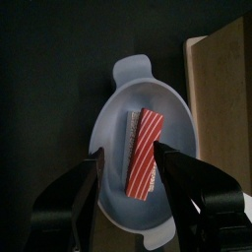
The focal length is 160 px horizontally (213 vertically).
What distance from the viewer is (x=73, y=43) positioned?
0.653 ft

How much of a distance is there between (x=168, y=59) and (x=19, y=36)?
19.6 cm

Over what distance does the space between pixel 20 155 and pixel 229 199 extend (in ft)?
0.728

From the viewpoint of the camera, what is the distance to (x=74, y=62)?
200 millimetres

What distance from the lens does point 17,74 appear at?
189 millimetres

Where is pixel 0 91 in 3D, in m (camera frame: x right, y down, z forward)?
(-0.154, -0.033, 0.186)

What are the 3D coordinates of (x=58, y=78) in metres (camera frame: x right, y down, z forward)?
(-0.088, -0.047, 0.198)

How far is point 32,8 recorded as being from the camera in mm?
188

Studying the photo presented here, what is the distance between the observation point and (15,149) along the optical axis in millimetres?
194

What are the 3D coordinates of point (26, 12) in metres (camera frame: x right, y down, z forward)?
(-0.123, -0.106, 0.187)

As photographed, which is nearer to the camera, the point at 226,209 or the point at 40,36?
the point at 226,209

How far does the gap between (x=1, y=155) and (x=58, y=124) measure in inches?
2.94

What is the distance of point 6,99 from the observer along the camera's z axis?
18.8 cm

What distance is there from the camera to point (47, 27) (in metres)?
0.193

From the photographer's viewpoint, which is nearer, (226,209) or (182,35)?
(226,209)

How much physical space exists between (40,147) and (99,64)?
11.2cm

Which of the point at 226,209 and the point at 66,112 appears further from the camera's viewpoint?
the point at 66,112

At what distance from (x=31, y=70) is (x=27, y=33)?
0.034 meters

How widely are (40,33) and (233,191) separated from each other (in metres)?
0.227

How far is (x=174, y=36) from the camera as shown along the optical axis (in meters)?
0.222

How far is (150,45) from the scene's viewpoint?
8.53 inches
